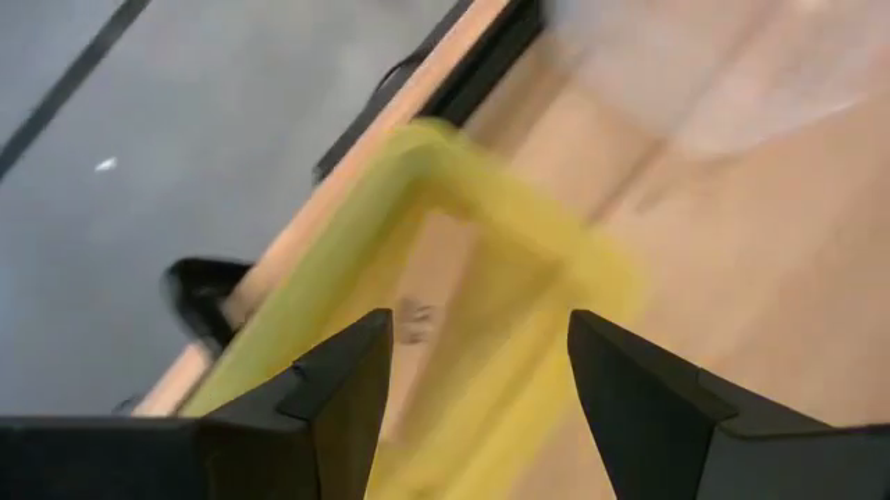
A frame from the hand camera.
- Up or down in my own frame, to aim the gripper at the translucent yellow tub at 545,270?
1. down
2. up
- 1.
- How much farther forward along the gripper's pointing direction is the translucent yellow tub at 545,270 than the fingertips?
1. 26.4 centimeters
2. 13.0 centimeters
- 2.
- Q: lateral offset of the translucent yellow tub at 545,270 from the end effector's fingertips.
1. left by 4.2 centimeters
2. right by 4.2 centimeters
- 2.
